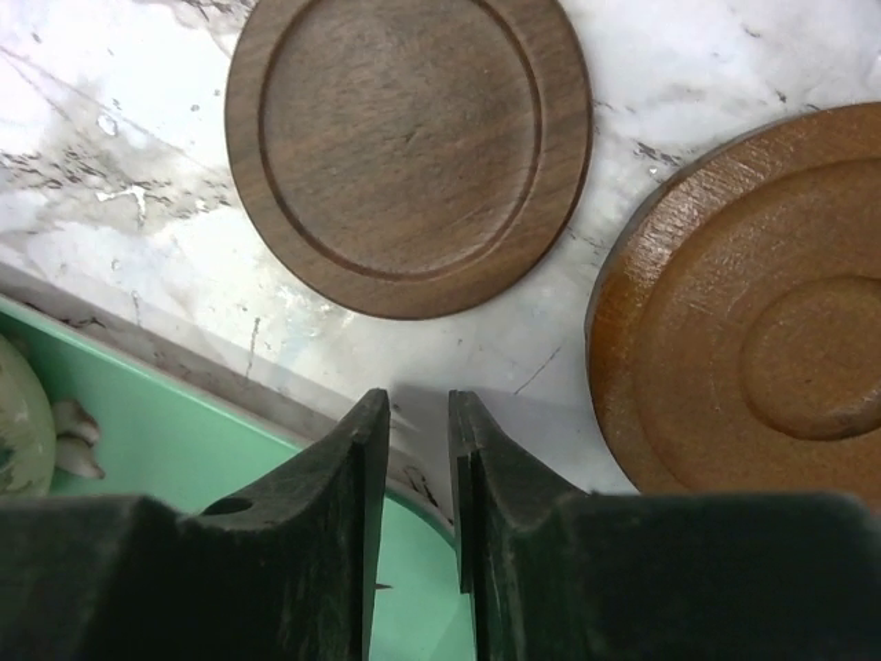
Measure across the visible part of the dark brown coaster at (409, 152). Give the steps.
Physical size ≈ 8.9 cm
Edges: (229, 160), (588, 160)
Size in pixels = 588 - 229 = 359 px
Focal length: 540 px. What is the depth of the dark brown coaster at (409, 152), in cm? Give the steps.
Distance from the camera = focal length * physical size / size in pixels = 540 * 8.9 / 359 = 13.4 cm
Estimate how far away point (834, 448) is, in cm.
12.9
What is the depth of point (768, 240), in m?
0.12
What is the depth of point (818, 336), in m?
0.13
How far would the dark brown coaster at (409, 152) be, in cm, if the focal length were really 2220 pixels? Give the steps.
Distance from the camera = focal length * physical size / size in pixels = 2220 * 8.9 / 359 = 55.0 cm
